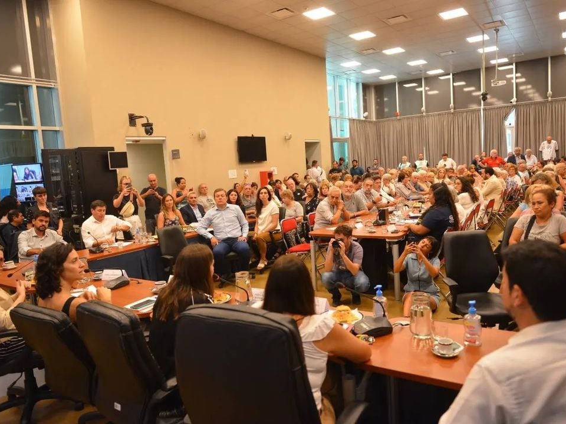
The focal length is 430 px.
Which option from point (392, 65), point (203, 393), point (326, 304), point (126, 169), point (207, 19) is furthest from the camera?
point (392, 65)

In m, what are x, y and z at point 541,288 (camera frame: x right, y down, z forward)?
(0.72, 0.22, 1.20)

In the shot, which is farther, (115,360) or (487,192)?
(487,192)

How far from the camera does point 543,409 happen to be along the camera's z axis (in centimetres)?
109

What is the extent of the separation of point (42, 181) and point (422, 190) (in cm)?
729

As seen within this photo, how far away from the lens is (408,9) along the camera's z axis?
29.6 ft

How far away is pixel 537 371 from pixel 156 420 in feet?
5.85

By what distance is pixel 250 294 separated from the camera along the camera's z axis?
9.69 ft

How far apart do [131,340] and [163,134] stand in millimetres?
7043

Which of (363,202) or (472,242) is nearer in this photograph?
(472,242)

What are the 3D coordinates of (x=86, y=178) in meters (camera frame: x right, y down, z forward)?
(-3.16, -0.54, 6.97)

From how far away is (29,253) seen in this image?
4864 mm

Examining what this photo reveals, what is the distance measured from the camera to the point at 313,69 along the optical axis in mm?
12736

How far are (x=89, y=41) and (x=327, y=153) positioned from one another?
7.98 metres

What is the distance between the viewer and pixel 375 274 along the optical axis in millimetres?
5363

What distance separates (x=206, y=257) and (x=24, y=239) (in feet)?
11.7

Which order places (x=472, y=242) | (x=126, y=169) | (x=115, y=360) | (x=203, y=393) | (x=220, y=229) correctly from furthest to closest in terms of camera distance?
(x=126, y=169)
(x=220, y=229)
(x=472, y=242)
(x=115, y=360)
(x=203, y=393)

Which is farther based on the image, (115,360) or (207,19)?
(207,19)

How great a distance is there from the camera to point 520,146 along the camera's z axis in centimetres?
1529

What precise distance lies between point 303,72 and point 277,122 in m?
1.96

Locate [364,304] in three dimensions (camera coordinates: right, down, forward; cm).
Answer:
(92, 105, 485)

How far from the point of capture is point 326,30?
10267mm

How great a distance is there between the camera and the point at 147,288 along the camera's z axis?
3545mm
